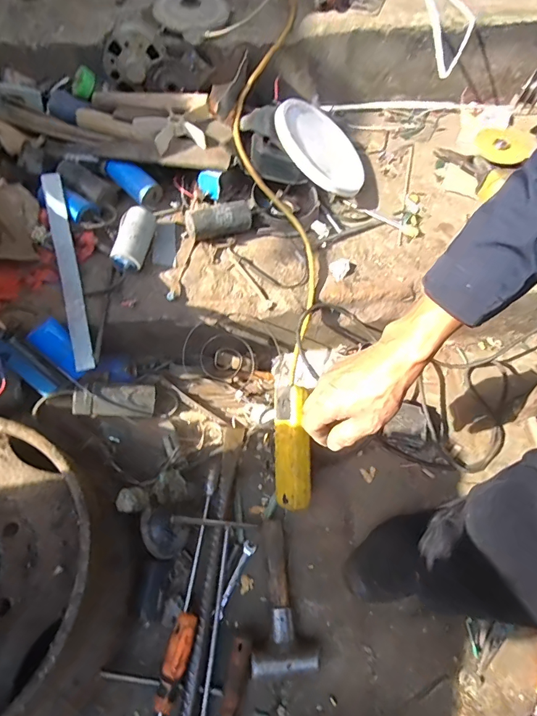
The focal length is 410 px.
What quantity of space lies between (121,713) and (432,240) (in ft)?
2.902

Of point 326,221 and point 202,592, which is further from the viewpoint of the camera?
point 326,221

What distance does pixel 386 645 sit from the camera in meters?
0.602

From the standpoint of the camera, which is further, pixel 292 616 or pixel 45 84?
pixel 45 84

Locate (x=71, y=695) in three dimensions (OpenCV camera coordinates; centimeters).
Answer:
(-24.5, 41.9, 51.1)

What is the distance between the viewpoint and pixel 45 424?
0.637 m

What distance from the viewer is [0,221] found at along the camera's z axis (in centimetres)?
64.0

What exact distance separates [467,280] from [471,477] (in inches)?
19.14

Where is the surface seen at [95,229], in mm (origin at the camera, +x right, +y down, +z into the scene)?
(-295, -220, 705)

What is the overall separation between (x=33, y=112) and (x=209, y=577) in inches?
35.87

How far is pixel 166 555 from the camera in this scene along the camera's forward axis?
0.602 m

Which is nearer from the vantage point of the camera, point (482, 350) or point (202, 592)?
point (202, 592)

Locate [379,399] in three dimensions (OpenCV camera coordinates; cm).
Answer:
(10.8, 4.0, 40.2)

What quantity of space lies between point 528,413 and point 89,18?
1.123m

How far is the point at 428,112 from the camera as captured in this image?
37.92 inches

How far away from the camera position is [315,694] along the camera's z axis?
0.572 m

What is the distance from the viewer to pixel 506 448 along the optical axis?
737mm

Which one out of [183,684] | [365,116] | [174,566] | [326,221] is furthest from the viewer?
[365,116]

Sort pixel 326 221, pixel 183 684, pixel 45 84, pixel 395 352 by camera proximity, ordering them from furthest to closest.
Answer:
pixel 45 84, pixel 326 221, pixel 183 684, pixel 395 352

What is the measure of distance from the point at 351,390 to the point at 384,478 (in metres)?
0.377

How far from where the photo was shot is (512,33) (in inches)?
34.41

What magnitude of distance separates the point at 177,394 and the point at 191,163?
405 millimetres

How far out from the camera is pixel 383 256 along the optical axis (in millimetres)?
763
